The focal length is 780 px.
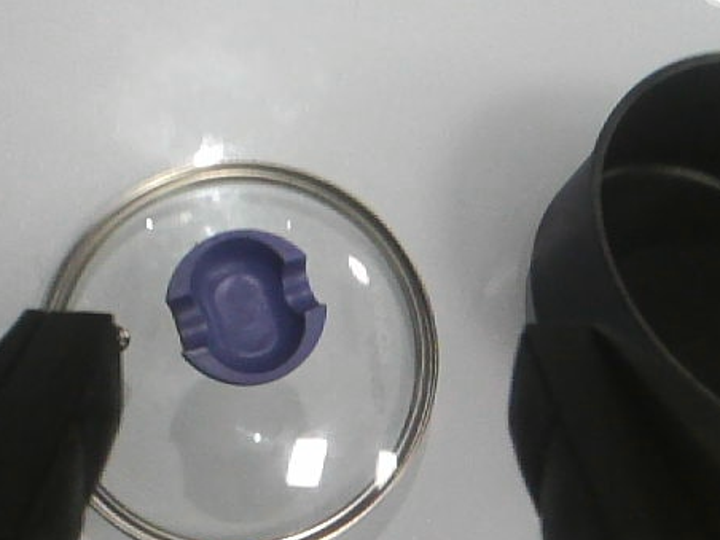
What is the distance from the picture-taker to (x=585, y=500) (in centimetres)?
8.6

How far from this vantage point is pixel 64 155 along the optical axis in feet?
1.201

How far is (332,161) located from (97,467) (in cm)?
30.0

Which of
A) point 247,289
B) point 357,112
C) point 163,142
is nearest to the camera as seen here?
point 247,289

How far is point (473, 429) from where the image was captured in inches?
13.97

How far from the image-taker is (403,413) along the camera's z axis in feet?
1.154

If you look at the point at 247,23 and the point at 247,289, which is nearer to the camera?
the point at 247,289

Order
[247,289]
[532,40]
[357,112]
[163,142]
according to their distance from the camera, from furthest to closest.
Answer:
[532,40], [357,112], [163,142], [247,289]

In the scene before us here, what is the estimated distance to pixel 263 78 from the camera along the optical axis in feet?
1.319

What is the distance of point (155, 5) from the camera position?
406 millimetres

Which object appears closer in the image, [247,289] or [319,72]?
[247,289]

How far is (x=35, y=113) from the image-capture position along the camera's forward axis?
1.218 ft

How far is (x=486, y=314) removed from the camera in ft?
1.231

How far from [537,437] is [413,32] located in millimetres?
362

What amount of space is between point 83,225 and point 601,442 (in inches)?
12.16

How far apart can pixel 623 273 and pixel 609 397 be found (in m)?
0.309

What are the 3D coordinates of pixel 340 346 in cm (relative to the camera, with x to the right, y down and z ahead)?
(-0.9, 3.4, 35.7)

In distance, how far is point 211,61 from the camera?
40.0 centimetres

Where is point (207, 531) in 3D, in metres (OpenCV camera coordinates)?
(-0.061, 0.103, 0.322)

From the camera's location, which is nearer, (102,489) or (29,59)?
(102,489)

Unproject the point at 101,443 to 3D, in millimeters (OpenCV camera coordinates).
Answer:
(-33, 22, 101)

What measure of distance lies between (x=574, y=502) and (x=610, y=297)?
21.4 centimetres

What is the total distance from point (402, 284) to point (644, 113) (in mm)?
132
